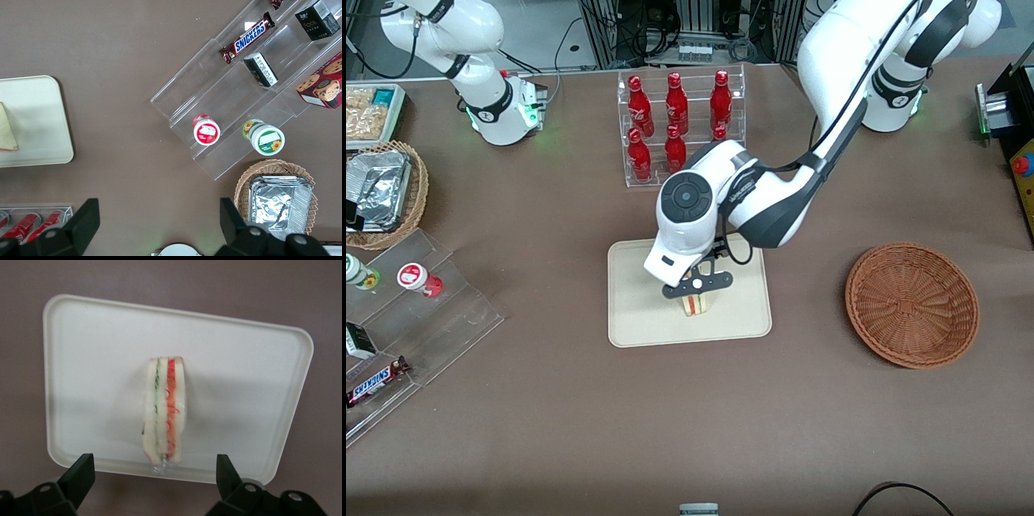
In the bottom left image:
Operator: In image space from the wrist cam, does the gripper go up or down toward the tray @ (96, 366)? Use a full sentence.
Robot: From the wrist cam's viewpoint, getting the tool on the tray @ (96, 366) means going up.
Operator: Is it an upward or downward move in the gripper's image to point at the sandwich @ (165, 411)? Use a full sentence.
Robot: In image space, the end effector points at the sandwich @ (165, 411) after moving up.
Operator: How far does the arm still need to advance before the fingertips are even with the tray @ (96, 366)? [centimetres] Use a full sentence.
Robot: Looking down the gripper's axis, the fingertips are behind the tray @ (96, 366) by 15.6 cm.
